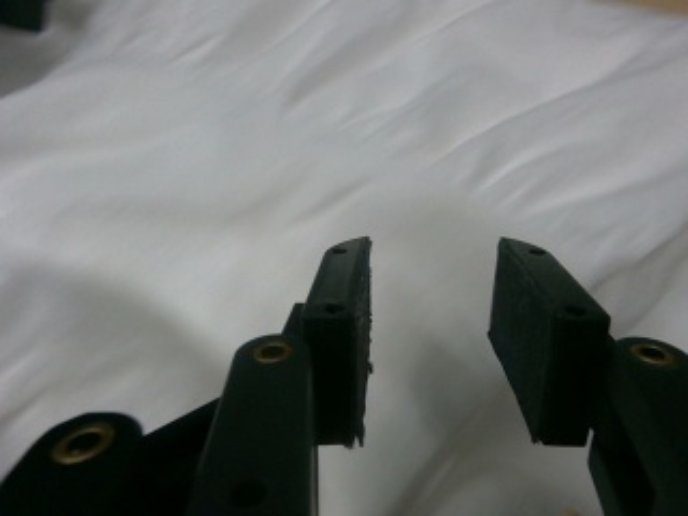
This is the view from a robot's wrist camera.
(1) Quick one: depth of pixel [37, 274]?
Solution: 23 cm
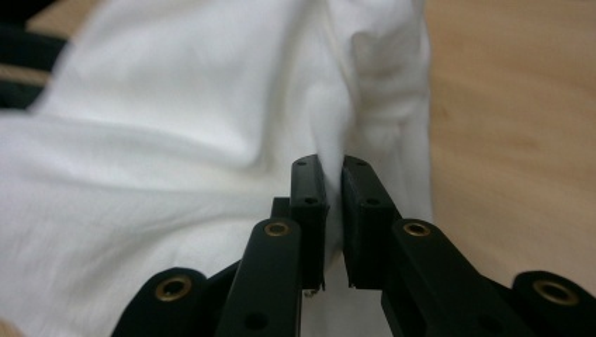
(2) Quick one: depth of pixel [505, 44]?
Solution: 21 cm
